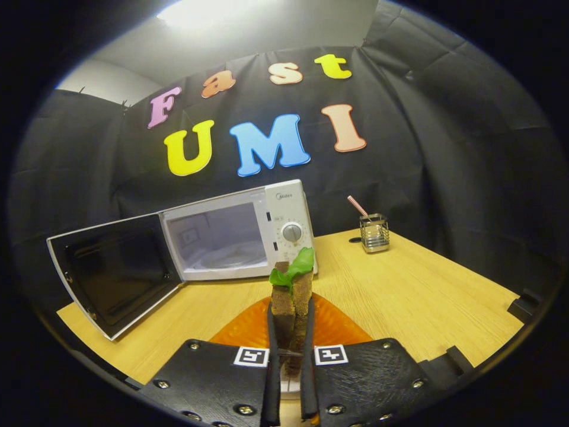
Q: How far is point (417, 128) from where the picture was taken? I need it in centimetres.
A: 61.0
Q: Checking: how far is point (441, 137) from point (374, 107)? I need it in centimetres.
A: 35.6
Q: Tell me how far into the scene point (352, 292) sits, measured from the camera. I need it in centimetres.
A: 32.5
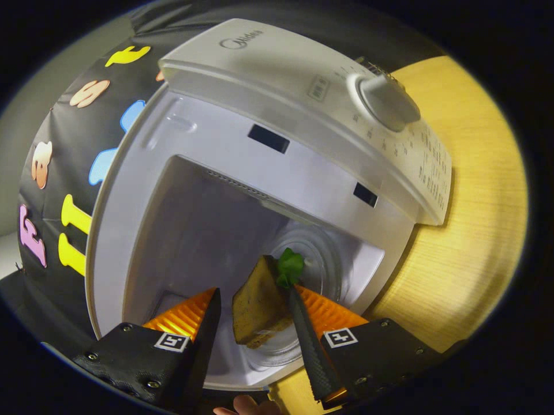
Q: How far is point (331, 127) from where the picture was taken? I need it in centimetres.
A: 8.7
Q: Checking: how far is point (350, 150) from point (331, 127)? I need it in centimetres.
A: 2.1
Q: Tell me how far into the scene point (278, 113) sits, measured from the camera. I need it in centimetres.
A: 8.6
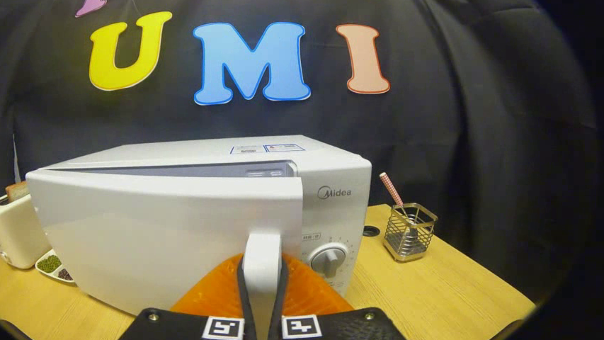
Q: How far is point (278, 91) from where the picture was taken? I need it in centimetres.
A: 60.4
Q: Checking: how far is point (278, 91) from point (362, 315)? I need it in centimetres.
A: 62.4
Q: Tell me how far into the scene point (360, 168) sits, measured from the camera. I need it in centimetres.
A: 20.5
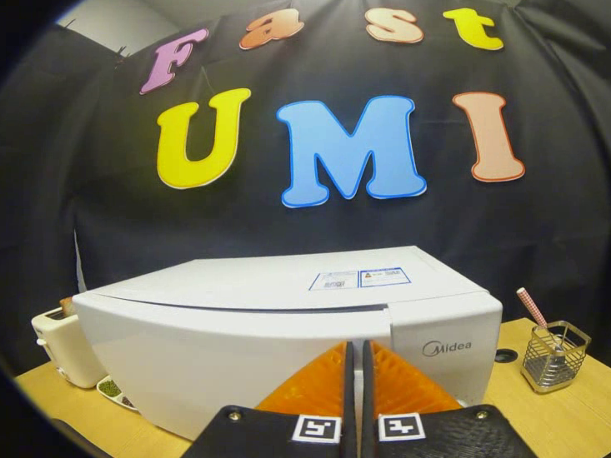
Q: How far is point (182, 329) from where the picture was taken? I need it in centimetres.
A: 15.9
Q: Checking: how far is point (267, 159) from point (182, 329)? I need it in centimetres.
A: 54.6
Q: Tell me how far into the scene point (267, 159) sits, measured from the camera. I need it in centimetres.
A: 63.6
